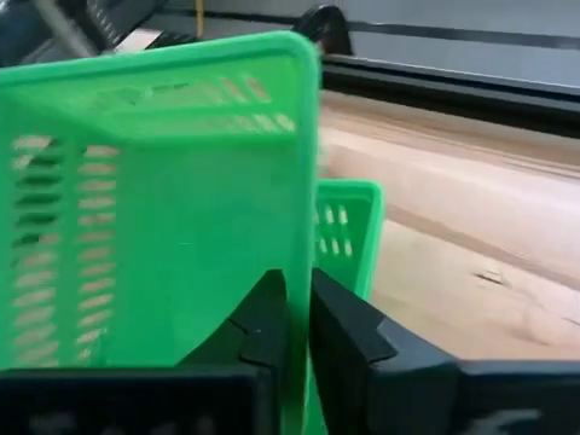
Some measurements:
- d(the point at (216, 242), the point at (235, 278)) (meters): 0.016
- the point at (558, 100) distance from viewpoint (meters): 0.227
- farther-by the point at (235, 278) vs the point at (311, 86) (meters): 0.063
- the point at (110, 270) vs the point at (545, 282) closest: point at (110, 270)
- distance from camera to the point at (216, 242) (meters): 0.150
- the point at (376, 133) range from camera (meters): 0.266
